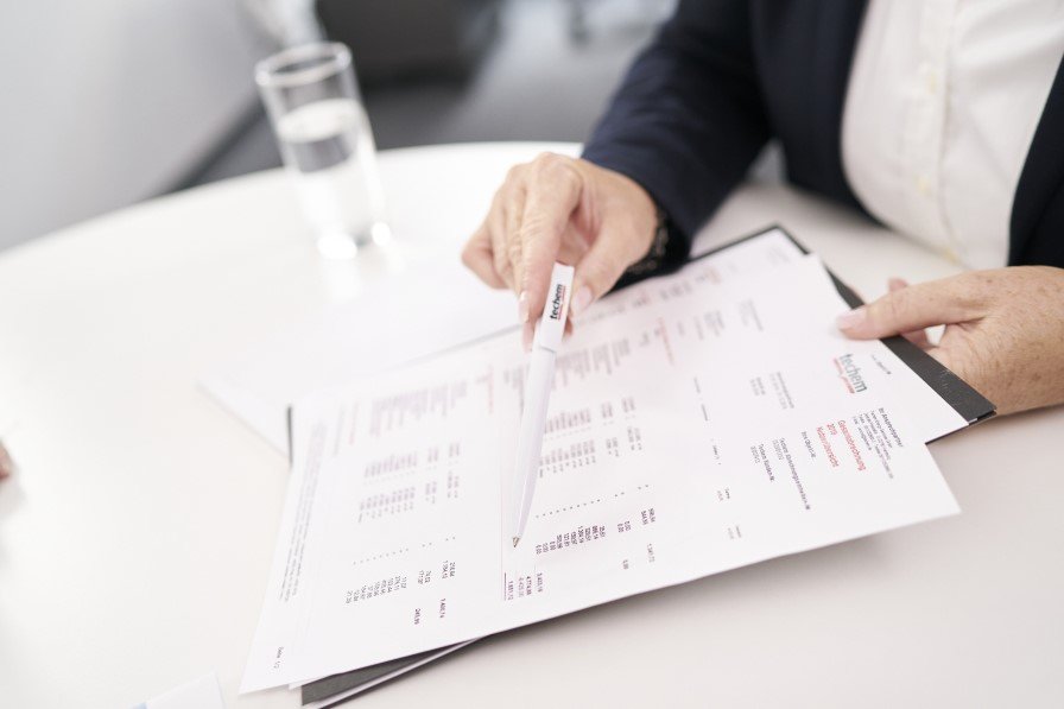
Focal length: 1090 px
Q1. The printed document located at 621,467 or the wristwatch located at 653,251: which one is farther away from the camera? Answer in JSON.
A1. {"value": "wristwatch"}

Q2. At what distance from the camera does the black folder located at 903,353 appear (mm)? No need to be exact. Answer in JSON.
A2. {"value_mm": 459}

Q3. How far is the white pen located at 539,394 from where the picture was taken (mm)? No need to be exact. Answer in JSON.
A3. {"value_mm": 452}

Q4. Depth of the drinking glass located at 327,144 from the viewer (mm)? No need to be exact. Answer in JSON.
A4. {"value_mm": 671}

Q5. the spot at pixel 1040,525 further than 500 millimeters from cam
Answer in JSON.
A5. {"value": false}

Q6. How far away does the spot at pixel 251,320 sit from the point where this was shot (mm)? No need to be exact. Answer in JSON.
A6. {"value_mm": 643}

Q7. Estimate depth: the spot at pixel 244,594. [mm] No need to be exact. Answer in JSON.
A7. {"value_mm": 459}

